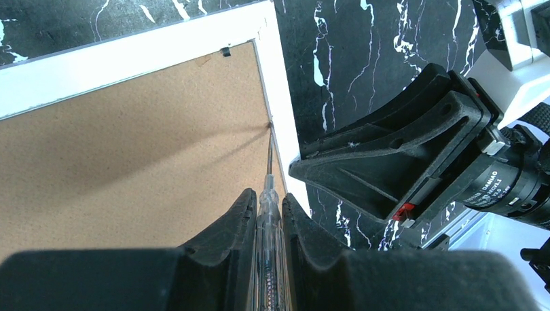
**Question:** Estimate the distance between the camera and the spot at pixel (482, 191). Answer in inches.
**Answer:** 7.5 inches.

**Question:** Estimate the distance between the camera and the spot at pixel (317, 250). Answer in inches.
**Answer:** 2.9 inches.

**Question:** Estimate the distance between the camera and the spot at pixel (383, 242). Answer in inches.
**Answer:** 15.9 inches.

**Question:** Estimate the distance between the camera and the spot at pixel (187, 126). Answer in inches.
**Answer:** 7.0 inches.

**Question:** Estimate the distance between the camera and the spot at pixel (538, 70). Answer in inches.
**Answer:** 6.1 inches.

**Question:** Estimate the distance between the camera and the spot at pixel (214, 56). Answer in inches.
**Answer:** 6.8 inches.

